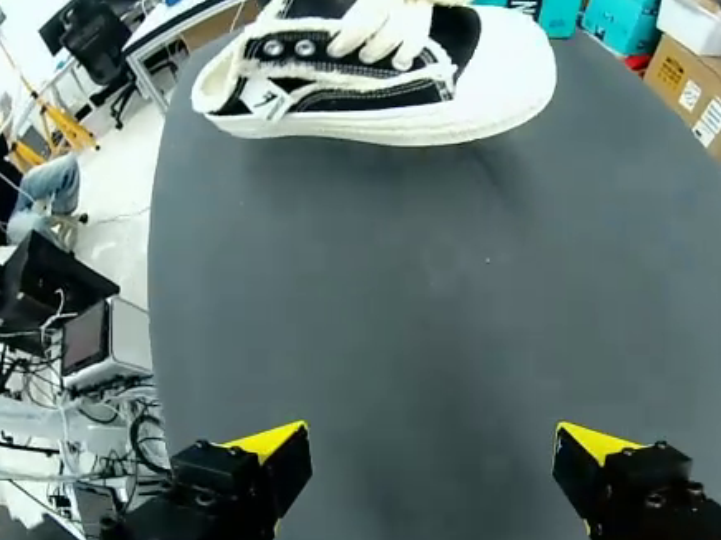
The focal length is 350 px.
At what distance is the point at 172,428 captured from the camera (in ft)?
0.82

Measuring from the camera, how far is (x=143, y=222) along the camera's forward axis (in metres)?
1.53

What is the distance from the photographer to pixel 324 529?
7.86 inches

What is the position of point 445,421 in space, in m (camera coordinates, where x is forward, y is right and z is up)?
(0.218, 0.056, -0.105)

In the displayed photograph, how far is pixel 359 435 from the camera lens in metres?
0.23

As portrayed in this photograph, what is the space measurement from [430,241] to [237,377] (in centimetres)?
19.1

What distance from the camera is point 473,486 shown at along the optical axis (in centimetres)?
19.5

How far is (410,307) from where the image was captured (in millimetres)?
257

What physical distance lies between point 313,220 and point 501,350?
19.2 cm

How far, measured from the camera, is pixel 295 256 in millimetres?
294

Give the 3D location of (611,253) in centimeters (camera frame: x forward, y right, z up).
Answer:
(24.5, 21.4, 1.8)

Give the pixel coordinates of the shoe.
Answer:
(372, 56)

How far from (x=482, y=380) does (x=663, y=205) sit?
0.893ft

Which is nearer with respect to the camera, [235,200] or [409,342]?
[409,342]

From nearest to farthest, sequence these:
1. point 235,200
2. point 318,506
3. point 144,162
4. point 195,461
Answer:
point 195,461, point 318,506, point 235,200, point 144,162

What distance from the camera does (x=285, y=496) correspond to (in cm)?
8.6

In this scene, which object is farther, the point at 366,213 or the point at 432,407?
the point at 366,213

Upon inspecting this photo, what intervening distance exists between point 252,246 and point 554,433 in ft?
0.96
